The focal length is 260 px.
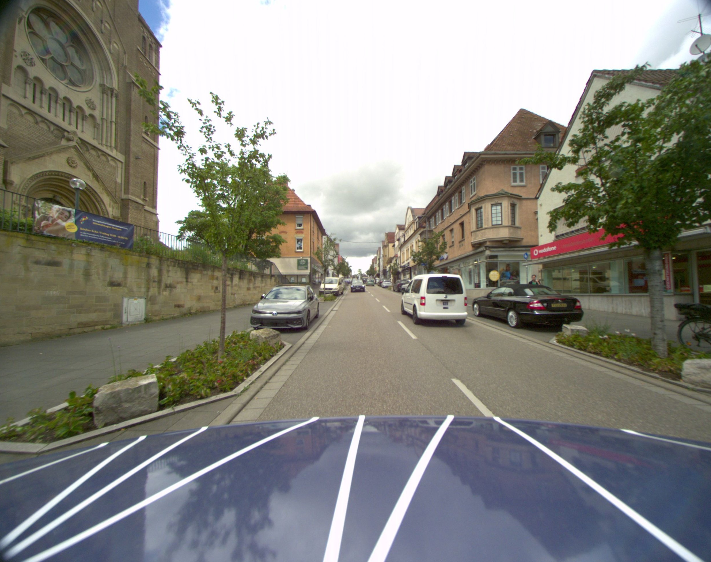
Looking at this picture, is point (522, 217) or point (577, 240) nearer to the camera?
point (577, 240)

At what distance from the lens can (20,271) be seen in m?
6.42

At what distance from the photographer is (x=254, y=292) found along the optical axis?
16.7 m

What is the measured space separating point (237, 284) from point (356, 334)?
31.0 feet

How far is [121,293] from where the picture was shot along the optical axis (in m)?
8.71

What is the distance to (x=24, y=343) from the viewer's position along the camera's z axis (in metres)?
6.43

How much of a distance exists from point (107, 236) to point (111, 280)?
1.37 m

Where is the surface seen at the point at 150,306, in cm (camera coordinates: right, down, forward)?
(-741, 92, 969)

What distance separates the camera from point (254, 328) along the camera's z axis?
7963 millimetres

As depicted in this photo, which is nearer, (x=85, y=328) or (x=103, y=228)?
(x=85, y=328)

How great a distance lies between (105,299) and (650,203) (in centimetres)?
1405

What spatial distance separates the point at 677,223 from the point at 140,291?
46.5 feet

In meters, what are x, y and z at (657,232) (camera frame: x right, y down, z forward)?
(5.35, -0.85, 4.49)

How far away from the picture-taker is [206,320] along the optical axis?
1104cm

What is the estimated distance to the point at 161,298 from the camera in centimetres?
1014

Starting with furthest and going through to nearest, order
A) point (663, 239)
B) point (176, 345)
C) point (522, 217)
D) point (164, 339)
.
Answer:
point (522, 217) → point (164, 339) → point (176, 345) → point (663, 239)

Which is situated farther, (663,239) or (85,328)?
(85,328)

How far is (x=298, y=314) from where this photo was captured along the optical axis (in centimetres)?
814

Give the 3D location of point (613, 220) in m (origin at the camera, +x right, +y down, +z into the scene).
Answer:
(4.95, -1.16, 4.91)

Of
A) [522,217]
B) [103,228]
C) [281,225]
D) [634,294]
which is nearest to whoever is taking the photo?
[103,228]

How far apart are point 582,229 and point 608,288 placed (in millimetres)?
8155

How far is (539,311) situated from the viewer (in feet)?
24.6

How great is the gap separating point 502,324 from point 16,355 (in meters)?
13.5
